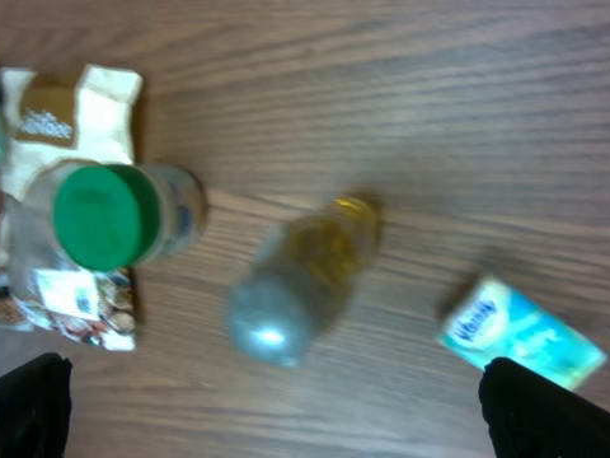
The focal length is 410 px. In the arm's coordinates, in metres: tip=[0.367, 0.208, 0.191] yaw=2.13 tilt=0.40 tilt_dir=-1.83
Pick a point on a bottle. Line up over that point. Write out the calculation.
Bottle: at (287, 299)
Spot straight below the gripper: (327, 307)
Gap right in the picture ≈ -0.010 m
Gap up in the picture ≈ 0.006 m
Picture right, in the arm's axes = (cos(yaw), sin(yaw)) = (cos(2.13), sin(2.13)) = (-0.531, 0.848)
Picture up, in the arm's axes = (-sin(yaw), cos(yaw)) = (-0.848, -0.531)
Move = gap right · picture right + gap up · picture up = -0.010 · (-0.531, 0.848) + 0.006 · (-0.848, -0.531) = (0.000, -0.012) m
Goal = tip + move = (0.367, 0.208) + (0.000, -0.012) = (0.367, 0.196) m
Length of the move = √(0.000² + (-0.012)²) = 0.012 m
Already lined up (within 0.02 m)? 0.012 < 0.02, so yes
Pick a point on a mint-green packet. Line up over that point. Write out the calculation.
Mint-green packet: at (497, 326)
Spot straight below the gripper: (327, 307)
Gap right in the picture ≈ 0.079 m
Gap up in the picture ≈ -0.042 m
Picture right, in the arm's axes = (cos(yaw), sin(yaw)) = (cos(2.13), sin(2.13)) = (-0.531, 0.848)
Picture up, in the arm's axes = (-sin(yaw), cos(yaw)) = (-0.848, -0.531)
Move = gap right · picture right + gap up · picture up = 0.079 · (-0.531, 0.848) + (-0.042) · (-0.848, -0.531) = (-0.006, 0.089) m
Goal = tip + move = (0.367, 0.208) + (-0.006, 0.089) = (0.361, 0.297) m
Length of the move = √((-0.006)² + 0.089²) = 0.089 m
Already lined up (within 0.02 m)? 0.089 ≥ 0.02, so no
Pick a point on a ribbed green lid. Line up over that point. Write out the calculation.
Ribbed green lid: at (107, 201)
Spot straight below the gripper: (327, 307)
Gap right in the picture ≈ -0.145 m
Gap up in the picture ≈ 0.028 m
Picture right, in the arm's axes = (cos(yaw), sin(yaw)) = (cos(2.13), sin(2.13)) = (-0.531, 0.848)
Picture up, in the arm's axes = (-sin(yaw), cos(yaw)) = (-0.848, -0.531)
Move = gap right · picture right + gap up · picture up = -0.145 · (-0.531, 0.848) + 0.028 · (-0.848, -0.531) = (0.053, -0.138) m
Goal = tip + move = (0.367, 0.208) + (0.053, -0.138) = (0.420, 0.070) m
Length of the move = √(0.053² + (-0.138)²) = 0.148 m
Already lined up (within 0.02 m)? 0.148 ≥ 0.02, so no
